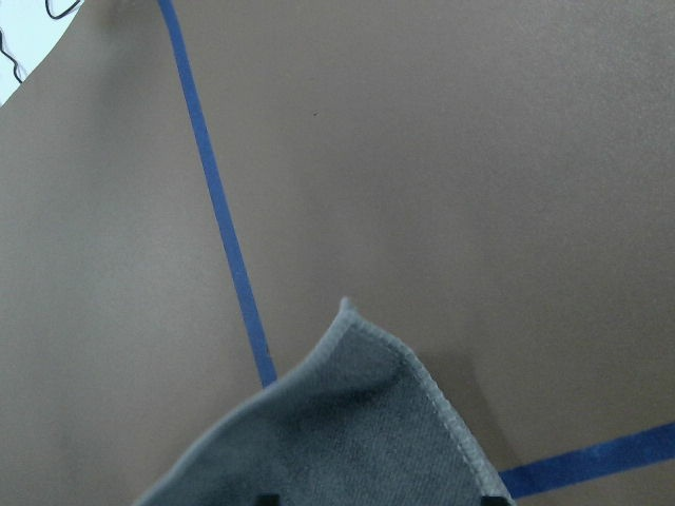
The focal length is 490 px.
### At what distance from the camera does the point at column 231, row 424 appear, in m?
around 0.238 m

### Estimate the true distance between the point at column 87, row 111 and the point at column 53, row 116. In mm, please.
around 48 mm

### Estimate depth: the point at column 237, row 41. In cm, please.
around 29.4 cm

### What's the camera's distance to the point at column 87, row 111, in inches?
around 14.5 in

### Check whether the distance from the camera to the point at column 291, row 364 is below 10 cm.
no

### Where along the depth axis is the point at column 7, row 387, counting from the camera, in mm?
around 366 mm

